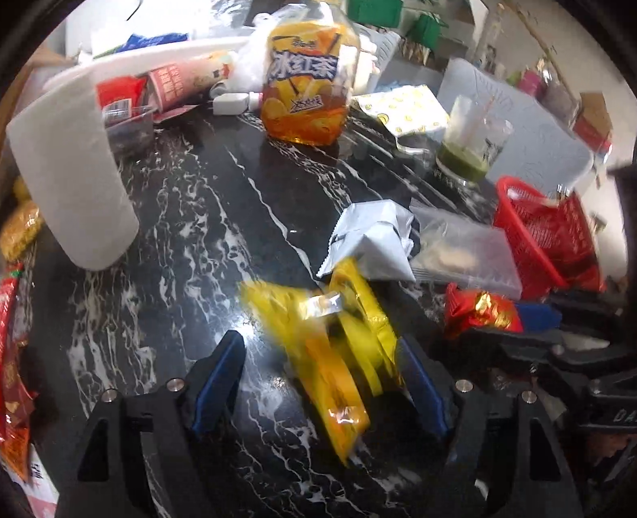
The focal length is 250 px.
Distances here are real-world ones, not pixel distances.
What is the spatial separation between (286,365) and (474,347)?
91 millimetres

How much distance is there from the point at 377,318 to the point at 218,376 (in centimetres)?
7.3

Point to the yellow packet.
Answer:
(339, 360)

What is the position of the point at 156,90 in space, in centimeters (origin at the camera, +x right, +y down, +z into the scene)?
(-25.1, -26.7, 25.9)

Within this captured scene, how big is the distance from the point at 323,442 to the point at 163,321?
0.107 m

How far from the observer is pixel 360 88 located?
1.254ft

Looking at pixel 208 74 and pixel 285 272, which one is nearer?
pixel 285 272

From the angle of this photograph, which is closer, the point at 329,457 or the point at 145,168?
the point at 329,457

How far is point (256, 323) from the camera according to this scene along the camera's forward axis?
12.8 cm

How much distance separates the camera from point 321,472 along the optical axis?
0.272ft

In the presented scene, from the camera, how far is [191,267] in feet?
0.468

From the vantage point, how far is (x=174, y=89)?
282 mm

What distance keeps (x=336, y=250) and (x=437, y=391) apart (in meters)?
0.102

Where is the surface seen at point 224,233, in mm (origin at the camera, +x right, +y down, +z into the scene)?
(-65, -18, 164)

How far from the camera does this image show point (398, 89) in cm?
34.8

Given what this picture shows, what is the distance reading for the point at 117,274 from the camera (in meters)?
0.128

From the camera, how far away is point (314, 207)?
19.4 centimetres
